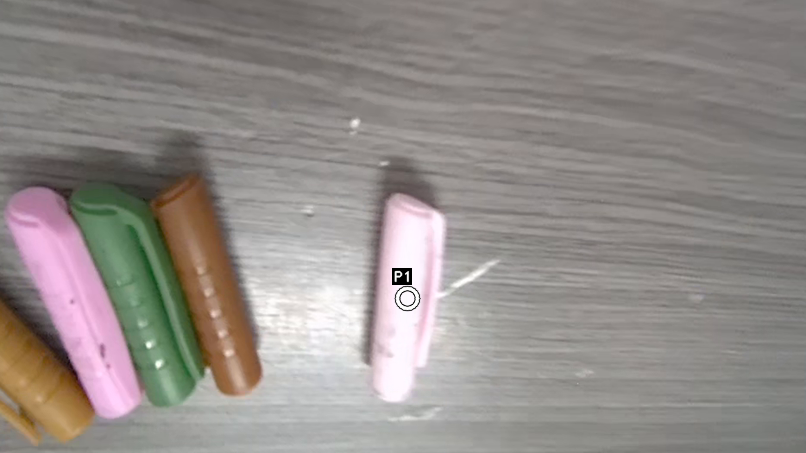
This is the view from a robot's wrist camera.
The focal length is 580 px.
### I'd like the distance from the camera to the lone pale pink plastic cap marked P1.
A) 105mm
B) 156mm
B

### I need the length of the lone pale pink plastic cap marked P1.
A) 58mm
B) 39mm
A

